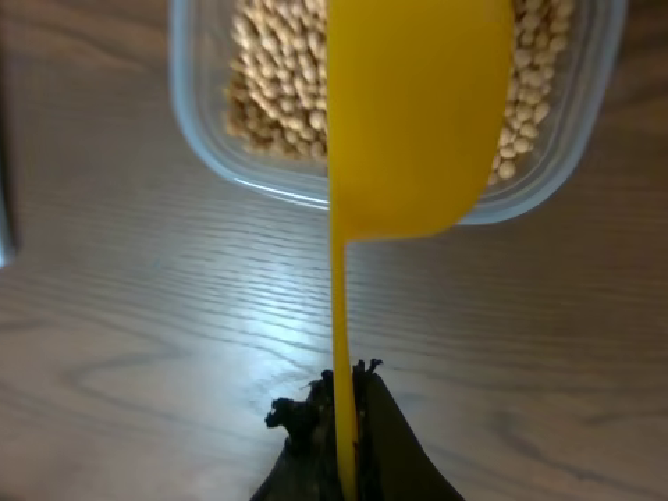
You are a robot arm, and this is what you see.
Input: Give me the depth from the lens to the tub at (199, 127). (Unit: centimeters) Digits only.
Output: 18.3
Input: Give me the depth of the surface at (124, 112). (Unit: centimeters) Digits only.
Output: 26.1
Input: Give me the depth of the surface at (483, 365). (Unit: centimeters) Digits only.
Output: 28.2
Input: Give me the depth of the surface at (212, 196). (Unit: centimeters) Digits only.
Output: 27.1
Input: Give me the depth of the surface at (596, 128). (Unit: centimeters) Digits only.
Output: 22.7
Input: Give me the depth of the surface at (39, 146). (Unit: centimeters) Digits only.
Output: 27.7
